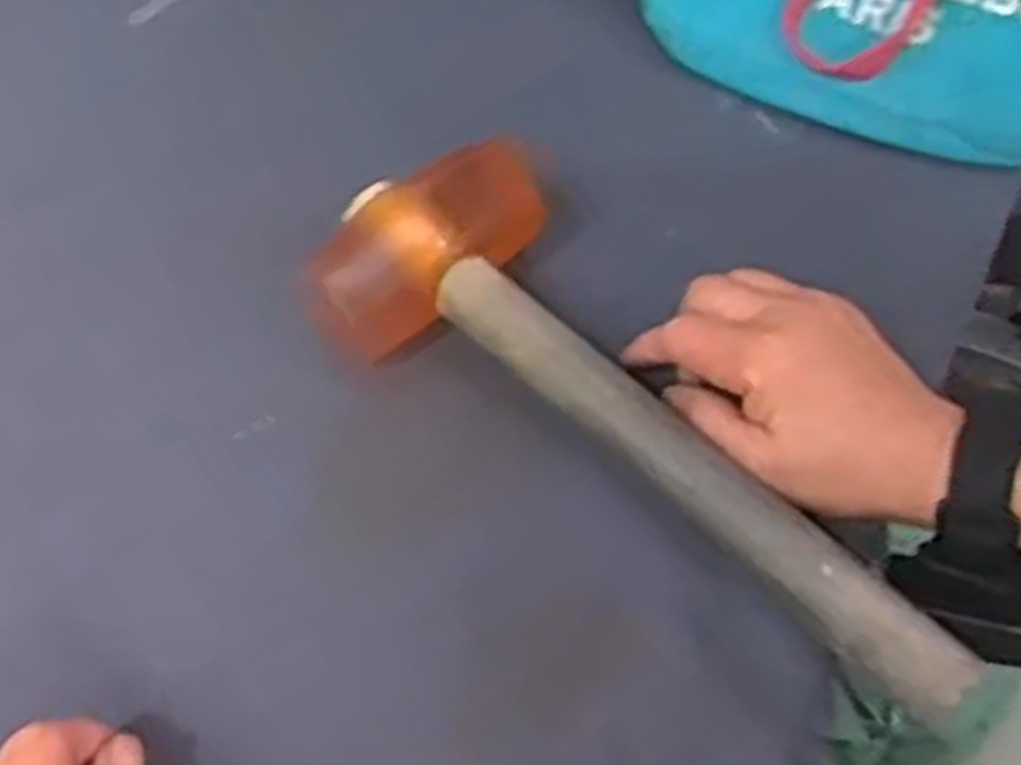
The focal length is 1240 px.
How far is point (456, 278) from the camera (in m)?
0.455
